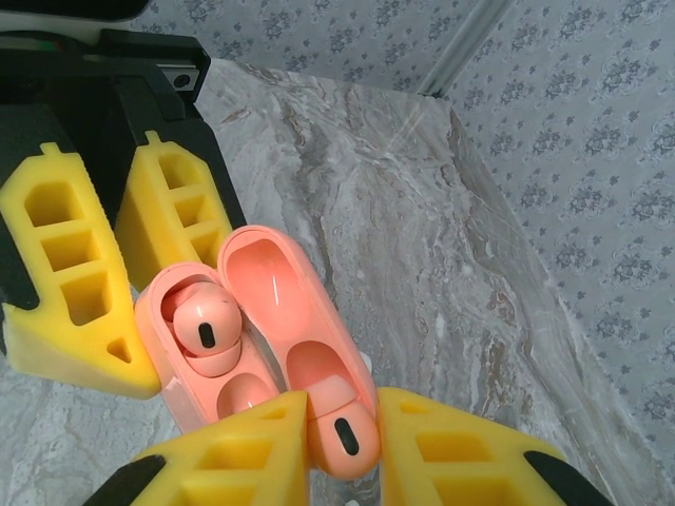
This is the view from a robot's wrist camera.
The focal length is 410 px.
Is the small coral stemmed earbud at (x=203, y=315) small enough across to fit a 0.2 inches opening?
=> no
Estimate the actual length of the small coral stemmed earbud at (x=203, y=315).
=> about 0.9 inches
